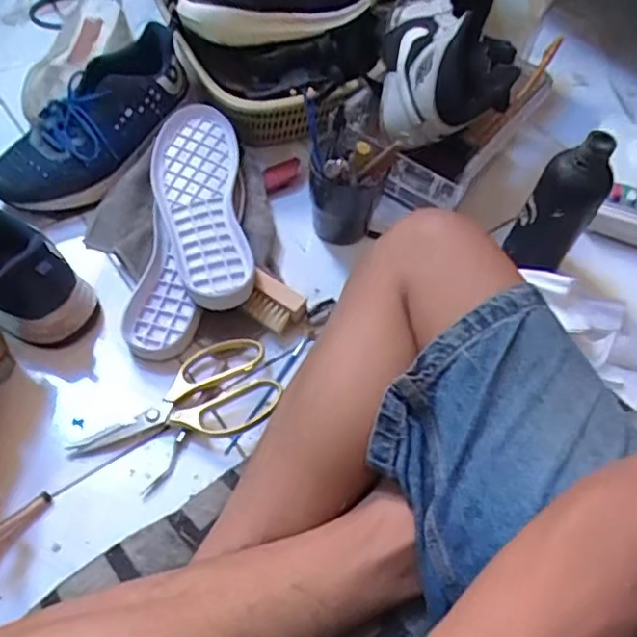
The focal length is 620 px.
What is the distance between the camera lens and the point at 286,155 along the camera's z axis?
822mm

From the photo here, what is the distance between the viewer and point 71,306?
0.619m

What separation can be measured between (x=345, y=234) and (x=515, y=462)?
350mm

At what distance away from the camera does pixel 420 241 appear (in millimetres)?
512

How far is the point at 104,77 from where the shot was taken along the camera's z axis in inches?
27.58

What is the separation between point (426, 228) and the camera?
515 mm

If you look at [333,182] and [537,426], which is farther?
[333,182]

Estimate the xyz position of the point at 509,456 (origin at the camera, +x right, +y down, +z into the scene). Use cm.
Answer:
(13.5, 9.8, 44.4)

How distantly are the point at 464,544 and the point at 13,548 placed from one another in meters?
0.379

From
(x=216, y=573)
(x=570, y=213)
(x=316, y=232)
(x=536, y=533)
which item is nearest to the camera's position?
(x=536, y=533)

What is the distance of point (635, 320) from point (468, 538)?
388 mm

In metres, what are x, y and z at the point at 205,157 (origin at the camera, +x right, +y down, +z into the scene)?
(-0.132, -0.188, 0.724)

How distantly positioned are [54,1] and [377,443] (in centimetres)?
85.8

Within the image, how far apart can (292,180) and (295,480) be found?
0.417 meters

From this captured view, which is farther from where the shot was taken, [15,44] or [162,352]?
[15,44]

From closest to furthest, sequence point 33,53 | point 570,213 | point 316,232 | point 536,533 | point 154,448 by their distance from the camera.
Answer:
1. point 536,533
2. point 154,448
3. point 570,213
4. point 316,232
5. point 33,53

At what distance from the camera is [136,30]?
0.850 m

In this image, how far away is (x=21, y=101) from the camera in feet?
2.631

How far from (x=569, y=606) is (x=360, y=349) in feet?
0.904

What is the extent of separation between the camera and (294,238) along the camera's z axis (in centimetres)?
73.3

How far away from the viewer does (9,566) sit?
51.9 centimetres

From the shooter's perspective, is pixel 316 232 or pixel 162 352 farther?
pixel 316 232

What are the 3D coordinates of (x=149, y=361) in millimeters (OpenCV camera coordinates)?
(-175, 45, 637)
